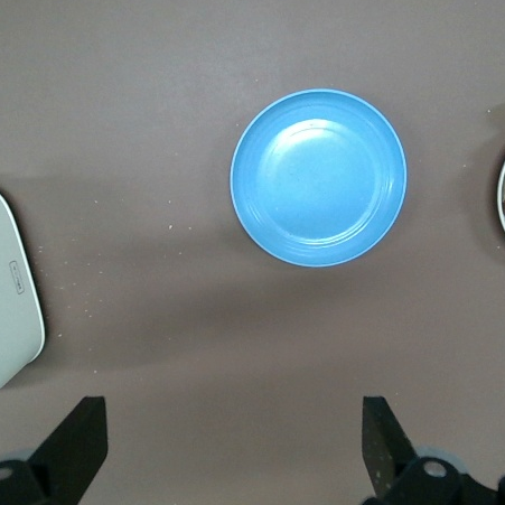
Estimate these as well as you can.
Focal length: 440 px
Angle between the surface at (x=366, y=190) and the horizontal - 5°
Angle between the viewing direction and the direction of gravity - 14°
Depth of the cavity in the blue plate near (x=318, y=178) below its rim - 15 mm
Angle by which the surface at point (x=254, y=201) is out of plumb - 72°
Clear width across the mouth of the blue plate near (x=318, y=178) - 187 mm
